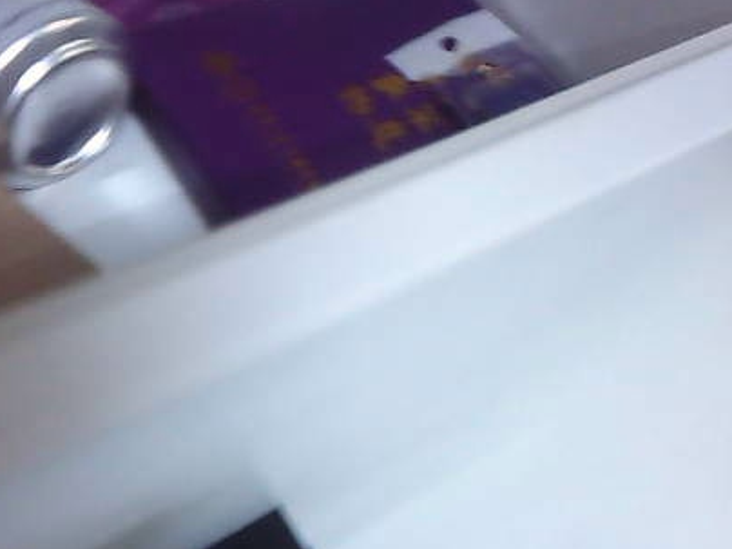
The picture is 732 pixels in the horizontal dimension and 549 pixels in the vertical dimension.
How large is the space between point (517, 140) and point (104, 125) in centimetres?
17.7

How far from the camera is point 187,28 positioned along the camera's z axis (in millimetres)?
306

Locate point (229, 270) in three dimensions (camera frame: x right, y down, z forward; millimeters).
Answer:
(-21, -1, 126)

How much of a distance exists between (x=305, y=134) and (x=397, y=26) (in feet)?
0.242

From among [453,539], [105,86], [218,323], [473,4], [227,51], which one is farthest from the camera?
[453,539]

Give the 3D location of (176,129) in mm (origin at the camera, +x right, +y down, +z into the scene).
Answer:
(-65, -49, 279)

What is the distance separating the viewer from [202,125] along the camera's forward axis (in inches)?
11.06

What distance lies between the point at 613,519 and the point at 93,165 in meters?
0.302

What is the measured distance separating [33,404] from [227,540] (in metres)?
0.097

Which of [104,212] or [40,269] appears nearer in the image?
[40,269]

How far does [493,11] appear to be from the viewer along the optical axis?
345 millimetres

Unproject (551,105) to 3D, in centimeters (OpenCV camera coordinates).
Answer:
(3.8, -3.4, 16.8)

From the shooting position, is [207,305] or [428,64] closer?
[207,305]

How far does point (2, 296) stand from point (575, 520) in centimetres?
30.2

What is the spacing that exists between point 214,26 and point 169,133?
53mm

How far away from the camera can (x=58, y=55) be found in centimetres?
24.7

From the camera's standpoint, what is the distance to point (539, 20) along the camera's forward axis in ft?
1.070

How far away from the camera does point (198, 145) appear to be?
0.905 feet

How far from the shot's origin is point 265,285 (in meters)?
0.127

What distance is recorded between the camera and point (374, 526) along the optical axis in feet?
1.266

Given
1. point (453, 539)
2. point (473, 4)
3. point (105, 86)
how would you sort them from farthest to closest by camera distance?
1. point (453, 539)
2. point (473, 4)
3. point (105, 86)

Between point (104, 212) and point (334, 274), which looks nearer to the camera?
point (334, 274)

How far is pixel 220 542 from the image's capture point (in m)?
0.197
